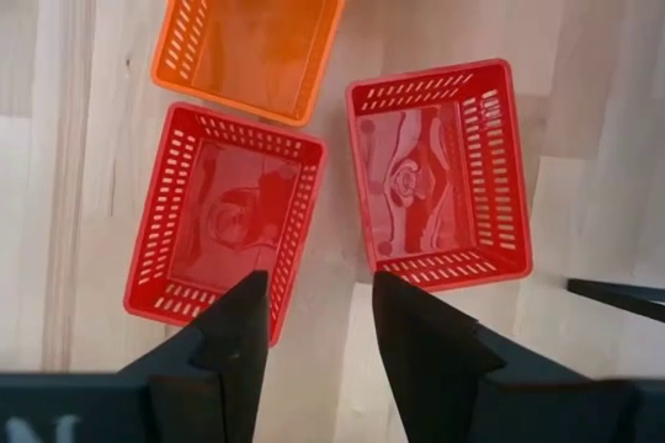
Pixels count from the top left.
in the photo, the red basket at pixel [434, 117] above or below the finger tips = Above
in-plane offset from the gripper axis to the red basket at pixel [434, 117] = Right 11.7 centimetres, up 2.2 centimetres
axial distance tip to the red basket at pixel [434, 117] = 24.1 centimetres
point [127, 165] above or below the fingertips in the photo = Above
